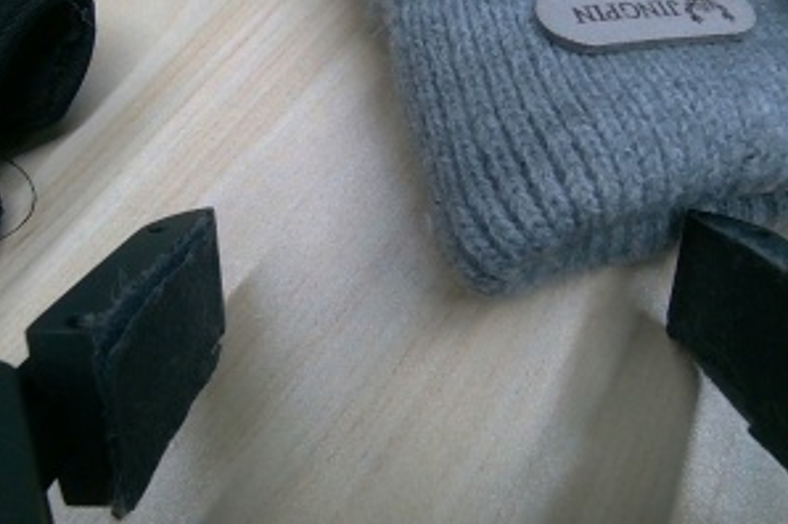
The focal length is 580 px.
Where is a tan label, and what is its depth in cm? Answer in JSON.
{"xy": [609, 14], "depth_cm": 9.8}
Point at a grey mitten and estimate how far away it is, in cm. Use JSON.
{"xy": [580, 144], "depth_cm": 8.7}
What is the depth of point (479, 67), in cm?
9.7
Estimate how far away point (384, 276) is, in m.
0.109
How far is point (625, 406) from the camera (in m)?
0.099
